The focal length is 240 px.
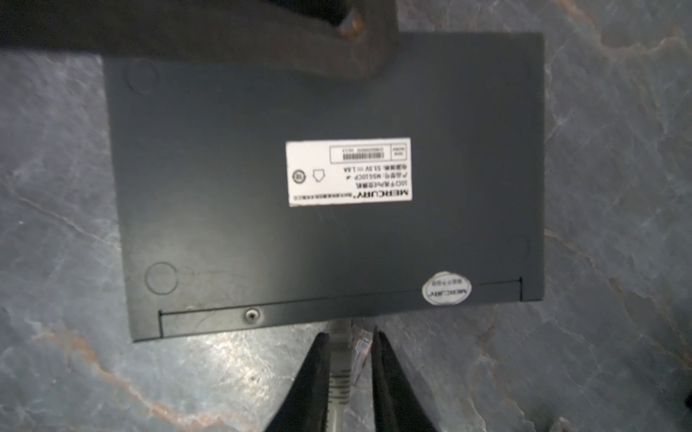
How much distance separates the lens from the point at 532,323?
12.8cm

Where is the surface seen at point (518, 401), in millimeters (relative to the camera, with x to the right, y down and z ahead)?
(90, 97, 129)

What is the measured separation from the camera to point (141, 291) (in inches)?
3.32

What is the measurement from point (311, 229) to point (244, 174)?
3.0 cm

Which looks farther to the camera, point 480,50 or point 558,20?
point 558,20

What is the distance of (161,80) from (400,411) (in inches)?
4.69

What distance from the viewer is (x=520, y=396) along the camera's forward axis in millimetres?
129

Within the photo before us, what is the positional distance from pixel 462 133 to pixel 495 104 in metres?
0.017

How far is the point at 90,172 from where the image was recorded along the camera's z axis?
10.4 cm

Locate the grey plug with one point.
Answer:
(339,351)

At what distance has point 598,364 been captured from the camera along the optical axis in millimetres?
133

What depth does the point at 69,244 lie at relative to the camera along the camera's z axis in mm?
105

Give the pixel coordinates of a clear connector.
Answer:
(363, 346)

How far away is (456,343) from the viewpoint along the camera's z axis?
12.4 centimetres

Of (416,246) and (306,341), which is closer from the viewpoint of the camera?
(416,246)

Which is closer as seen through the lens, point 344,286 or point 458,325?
point 344,286

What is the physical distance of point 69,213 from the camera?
0.104 metres

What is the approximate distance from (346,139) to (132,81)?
75 millimetres

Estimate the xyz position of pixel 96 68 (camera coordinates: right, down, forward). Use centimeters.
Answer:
(-10.7, -5.5, 10.2)
